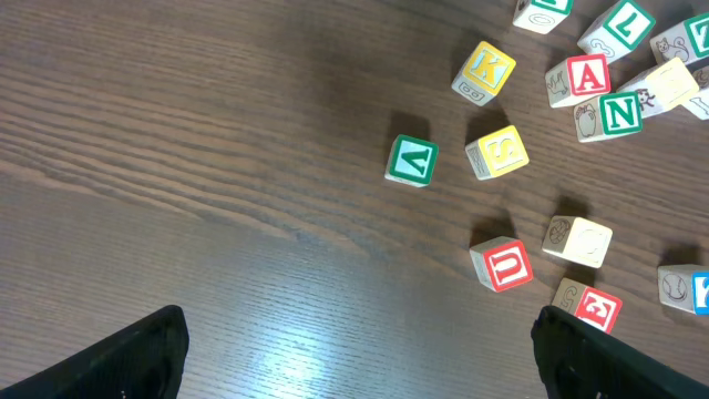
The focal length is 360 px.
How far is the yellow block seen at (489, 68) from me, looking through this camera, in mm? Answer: 260 mm
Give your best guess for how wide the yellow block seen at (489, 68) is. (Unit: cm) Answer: 3.1 cm
